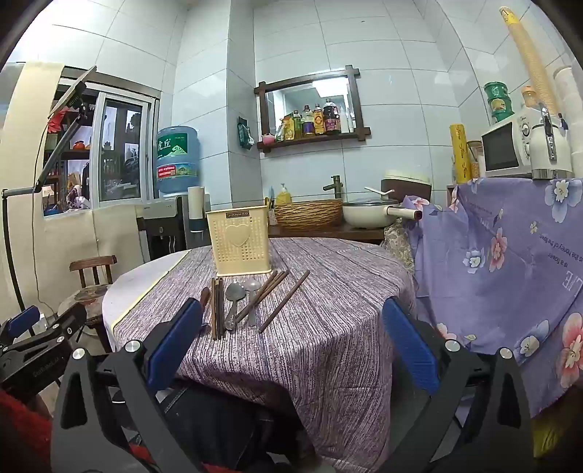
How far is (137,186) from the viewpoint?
1108 millimetres

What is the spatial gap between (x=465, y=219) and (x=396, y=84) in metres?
0.987

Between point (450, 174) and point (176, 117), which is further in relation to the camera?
point (176, 117)

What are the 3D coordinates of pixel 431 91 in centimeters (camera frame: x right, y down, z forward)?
(93.6, -96.4, 105.5)

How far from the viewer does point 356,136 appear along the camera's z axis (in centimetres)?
124.6

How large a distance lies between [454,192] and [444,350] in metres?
1.259

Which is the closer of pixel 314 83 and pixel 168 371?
pixel 168 371

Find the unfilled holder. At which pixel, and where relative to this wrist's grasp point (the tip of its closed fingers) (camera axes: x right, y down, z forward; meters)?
(240, 241), offset (-0.116, -0.021, 0.359)

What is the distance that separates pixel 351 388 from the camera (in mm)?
241

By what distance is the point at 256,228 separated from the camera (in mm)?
487

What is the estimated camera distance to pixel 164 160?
40.07 inches

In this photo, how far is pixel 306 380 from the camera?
219 millimetres

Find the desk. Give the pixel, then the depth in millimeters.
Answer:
(328, 327), 264 millimeters

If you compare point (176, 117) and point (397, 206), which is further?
point (176, 117)

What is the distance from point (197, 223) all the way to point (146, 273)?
537 mm

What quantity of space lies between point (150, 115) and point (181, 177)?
1.885 ft

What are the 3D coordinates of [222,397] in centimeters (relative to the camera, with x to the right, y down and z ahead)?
(-9.0, 21.1, 22.4)

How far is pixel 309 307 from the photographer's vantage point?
32.7cm

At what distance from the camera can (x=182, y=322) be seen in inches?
3.59
